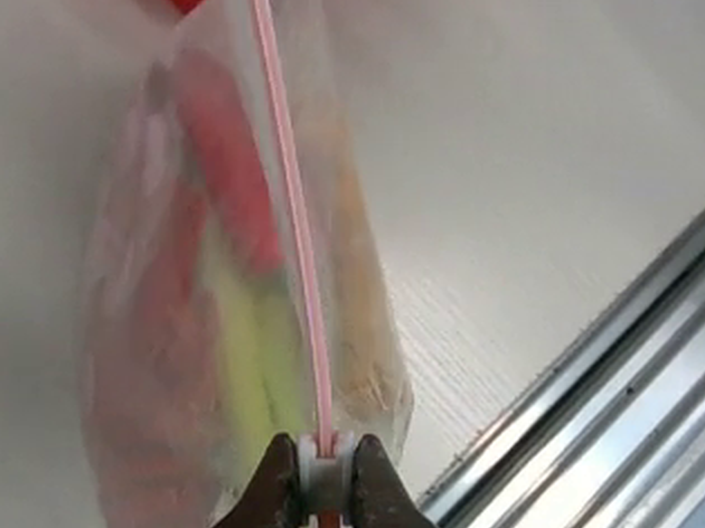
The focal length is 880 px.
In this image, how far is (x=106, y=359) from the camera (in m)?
0.412

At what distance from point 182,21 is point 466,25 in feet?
0.520

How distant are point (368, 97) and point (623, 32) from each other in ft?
0.549

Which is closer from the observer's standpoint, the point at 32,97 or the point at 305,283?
the point at 305,283

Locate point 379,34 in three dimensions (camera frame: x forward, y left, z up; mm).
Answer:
(490, -14, 124)

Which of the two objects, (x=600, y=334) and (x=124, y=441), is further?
(x=600, y=334)

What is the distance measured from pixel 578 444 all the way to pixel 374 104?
216 millimetres

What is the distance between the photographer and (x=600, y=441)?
0.478 metres

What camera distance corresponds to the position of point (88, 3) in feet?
1.476

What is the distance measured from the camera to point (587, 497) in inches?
18.47

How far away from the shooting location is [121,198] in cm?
43.3

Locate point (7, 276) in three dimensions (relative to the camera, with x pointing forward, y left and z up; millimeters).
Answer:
(413, 164, -6)

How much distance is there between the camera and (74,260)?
1.388ft

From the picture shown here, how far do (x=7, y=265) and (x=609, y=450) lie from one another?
0.329m

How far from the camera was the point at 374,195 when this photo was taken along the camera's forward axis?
0.472 m

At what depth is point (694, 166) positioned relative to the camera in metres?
0.529

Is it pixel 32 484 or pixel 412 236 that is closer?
pixel 32 484

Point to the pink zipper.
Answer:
(283, 139)
